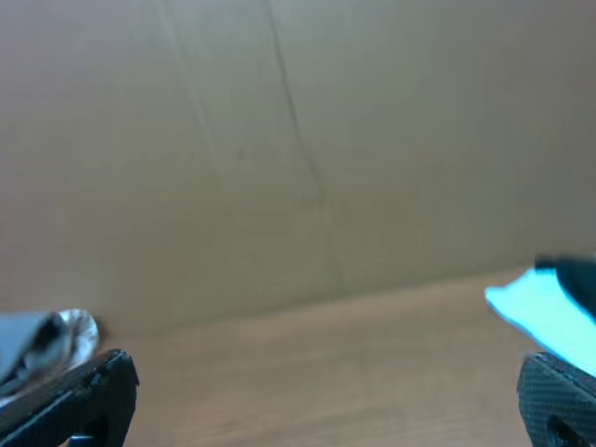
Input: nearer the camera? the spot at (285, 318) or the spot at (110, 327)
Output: spot at (285, 318)
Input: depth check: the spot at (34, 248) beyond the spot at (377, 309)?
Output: Yes.
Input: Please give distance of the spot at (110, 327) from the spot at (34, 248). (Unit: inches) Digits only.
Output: 7.5
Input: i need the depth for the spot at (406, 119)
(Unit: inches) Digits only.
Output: 22.9
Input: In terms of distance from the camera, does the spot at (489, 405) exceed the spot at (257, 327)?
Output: No.
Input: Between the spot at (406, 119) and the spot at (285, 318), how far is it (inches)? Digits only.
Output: 14.2
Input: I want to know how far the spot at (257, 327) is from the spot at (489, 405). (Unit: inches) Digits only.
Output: 15.0
